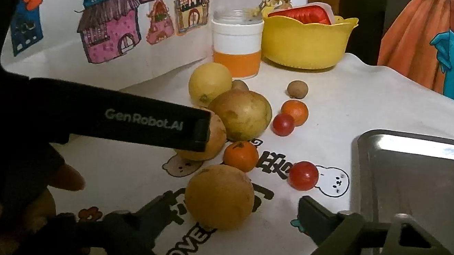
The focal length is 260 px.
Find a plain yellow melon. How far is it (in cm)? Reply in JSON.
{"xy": [210, 80], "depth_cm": 30.1}
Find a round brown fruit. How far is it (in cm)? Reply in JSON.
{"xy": [220, 193], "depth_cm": 16.4}
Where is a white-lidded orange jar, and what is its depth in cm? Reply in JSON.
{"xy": [237, 32], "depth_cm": 36.1}
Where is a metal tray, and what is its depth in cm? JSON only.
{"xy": [449, 184], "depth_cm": 19.4}
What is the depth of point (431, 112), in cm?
33.3
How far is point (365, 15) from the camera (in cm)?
64.2
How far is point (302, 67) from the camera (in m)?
0.44
